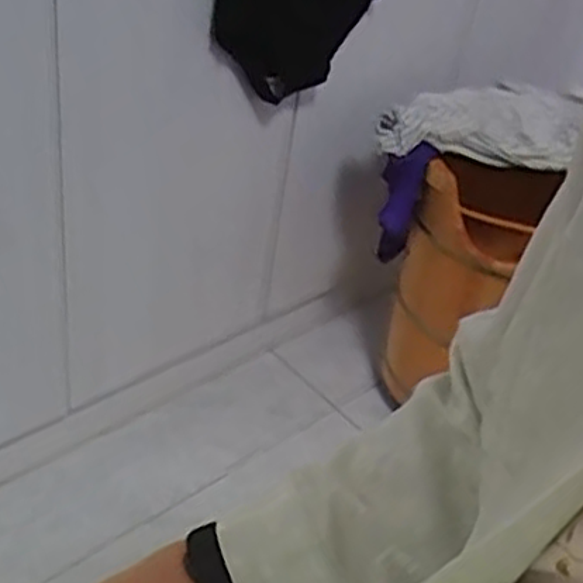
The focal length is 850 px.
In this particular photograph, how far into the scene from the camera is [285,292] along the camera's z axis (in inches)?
59.97

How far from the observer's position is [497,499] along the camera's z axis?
1.058 feet

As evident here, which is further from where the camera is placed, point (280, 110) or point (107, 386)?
point (107, 386)

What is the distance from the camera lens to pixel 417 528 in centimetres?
41.2

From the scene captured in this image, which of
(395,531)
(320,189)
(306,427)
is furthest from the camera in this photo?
(306,427)

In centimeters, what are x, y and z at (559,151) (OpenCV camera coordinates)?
(36.6, -19.2, 117.4)

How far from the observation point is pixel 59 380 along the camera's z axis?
1333mm

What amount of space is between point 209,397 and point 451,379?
1126 millimetres

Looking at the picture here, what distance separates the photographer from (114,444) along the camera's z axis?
1.434 m

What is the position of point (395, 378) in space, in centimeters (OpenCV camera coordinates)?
(17.1, 14.3, 143.2)

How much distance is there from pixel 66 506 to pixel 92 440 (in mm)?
114

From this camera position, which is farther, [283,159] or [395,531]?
[283,159]

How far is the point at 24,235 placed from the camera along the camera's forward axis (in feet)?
3.603

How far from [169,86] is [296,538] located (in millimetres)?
808

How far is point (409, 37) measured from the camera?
122.7 centimetres

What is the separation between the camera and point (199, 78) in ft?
3.883

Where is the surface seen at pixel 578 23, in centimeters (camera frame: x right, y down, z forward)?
(49.2, -46.1, 146.5)

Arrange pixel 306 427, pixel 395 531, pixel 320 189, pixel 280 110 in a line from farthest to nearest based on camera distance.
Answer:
pixel 306 427 → pixel 320 189 → pixel 280 110 → pixel 395 531

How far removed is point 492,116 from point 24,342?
0.747 m

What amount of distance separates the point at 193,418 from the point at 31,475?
28.9 cm

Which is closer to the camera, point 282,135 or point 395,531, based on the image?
point 395,531

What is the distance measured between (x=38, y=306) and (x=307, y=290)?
525 mm

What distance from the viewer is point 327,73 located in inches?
45.32
